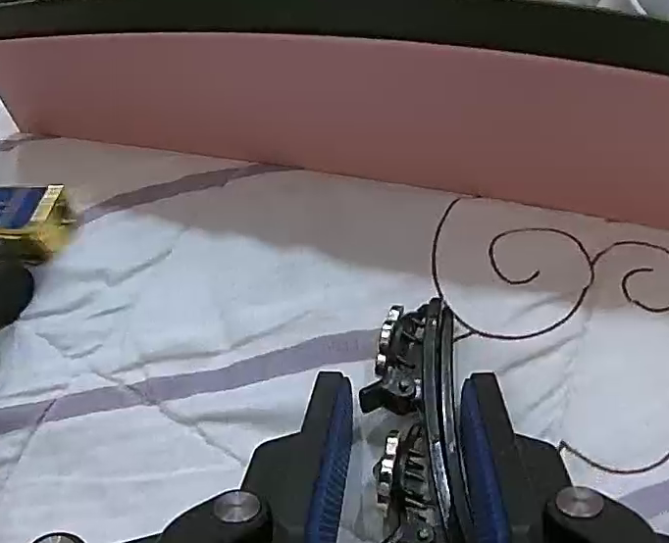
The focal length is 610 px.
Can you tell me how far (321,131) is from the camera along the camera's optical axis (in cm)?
15.6

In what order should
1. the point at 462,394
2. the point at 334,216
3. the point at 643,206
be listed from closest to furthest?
the point at 462,394 → the point at 643,206 → the point at 334,216

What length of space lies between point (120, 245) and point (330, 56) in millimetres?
78

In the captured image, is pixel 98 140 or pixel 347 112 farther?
pixel 98 140

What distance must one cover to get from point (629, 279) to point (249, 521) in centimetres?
9.9

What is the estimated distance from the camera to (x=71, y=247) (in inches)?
6.55

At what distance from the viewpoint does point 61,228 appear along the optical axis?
0.558 ft

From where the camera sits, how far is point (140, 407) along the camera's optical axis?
0.428 ft

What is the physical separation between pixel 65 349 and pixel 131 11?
91 mm

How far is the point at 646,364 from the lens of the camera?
0.114 m

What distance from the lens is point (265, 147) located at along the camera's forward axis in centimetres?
16.9

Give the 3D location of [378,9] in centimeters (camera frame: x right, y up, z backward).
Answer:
(0.8, 5.6, -12.1)

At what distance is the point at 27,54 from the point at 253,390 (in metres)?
0.139

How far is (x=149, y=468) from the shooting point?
121 millimetres

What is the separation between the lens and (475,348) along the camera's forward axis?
0.410 ft

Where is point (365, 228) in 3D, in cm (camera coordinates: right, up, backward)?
(0.8, 1.1, -15.2)

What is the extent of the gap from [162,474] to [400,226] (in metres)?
0.082

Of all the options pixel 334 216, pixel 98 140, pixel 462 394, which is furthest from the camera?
pixel 98 140

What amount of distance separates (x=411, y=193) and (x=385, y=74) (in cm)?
3.5

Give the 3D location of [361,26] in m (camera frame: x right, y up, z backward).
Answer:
(0.005, 0.054, -0.126)

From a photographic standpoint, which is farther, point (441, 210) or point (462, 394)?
point (441, 210)

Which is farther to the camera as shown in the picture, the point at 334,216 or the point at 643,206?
the point at 334,216

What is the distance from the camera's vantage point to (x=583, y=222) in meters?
0.140
